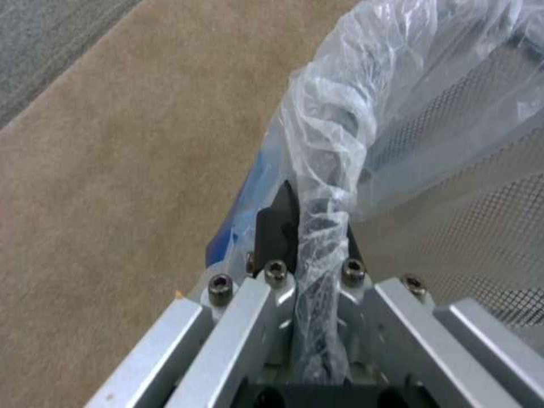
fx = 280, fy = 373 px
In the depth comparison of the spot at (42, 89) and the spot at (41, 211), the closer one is the spot at (41, 211).
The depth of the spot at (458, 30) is 5.4 in.
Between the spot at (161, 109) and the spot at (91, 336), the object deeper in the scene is the spot at (161, 109).
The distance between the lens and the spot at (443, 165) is 7.9 in.
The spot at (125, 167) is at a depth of 18.7 in.
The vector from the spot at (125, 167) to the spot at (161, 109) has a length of 4.3 in.
